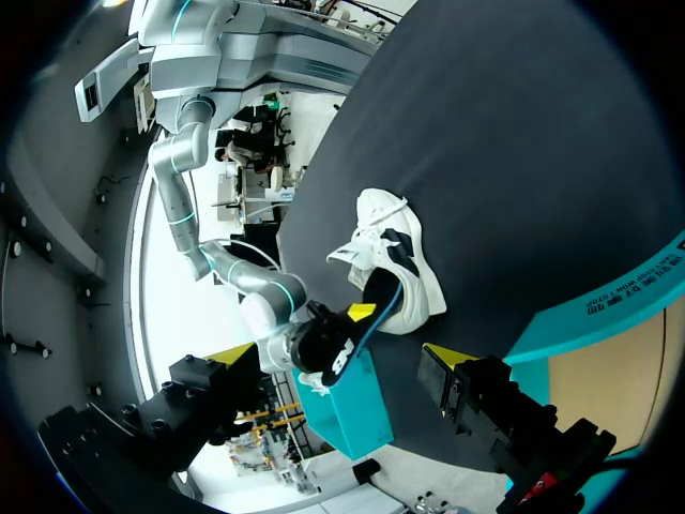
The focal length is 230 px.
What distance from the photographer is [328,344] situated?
0.373m

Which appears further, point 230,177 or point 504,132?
point 230,177

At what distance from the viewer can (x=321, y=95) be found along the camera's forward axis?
2293 mm

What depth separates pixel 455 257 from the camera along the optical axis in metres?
0.330

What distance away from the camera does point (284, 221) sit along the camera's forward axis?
1106 millimetres

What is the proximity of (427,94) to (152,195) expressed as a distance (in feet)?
14.488

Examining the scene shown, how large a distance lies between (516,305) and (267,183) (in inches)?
143.10

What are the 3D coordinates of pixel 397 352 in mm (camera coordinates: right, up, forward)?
(129, -203, 468)

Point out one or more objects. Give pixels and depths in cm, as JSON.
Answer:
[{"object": "shoe", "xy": [390, 261], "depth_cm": 35.1}]

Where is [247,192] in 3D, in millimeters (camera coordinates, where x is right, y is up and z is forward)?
(-1411, 1073, 3143)

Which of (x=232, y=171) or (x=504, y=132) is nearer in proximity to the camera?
(x=504, y=132)

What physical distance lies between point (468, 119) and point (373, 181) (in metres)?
0.262

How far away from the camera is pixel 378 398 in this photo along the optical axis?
516 mm

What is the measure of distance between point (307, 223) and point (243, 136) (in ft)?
11.206

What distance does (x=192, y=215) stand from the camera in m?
0.556

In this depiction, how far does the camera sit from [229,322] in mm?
2932

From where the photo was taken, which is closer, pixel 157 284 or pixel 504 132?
pixel 504 132

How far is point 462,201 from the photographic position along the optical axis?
0.304m
